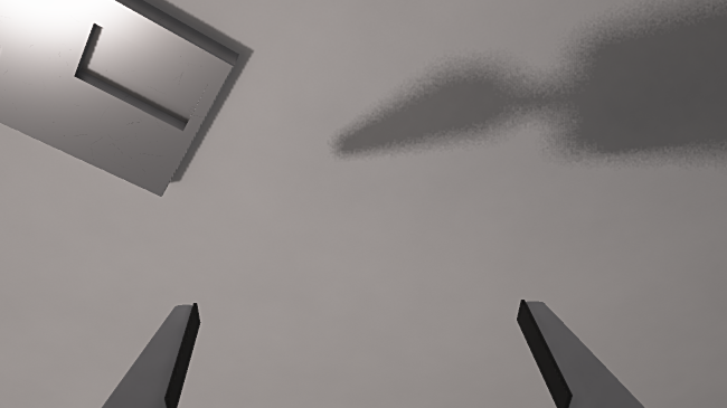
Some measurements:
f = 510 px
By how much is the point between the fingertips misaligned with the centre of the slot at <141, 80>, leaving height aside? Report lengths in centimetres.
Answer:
9.3
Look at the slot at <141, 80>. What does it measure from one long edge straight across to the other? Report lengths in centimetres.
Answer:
2.5
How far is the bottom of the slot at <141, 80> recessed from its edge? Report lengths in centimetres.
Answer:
0.6
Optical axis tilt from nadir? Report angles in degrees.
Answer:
38
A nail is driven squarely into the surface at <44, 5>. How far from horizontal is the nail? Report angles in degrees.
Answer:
90
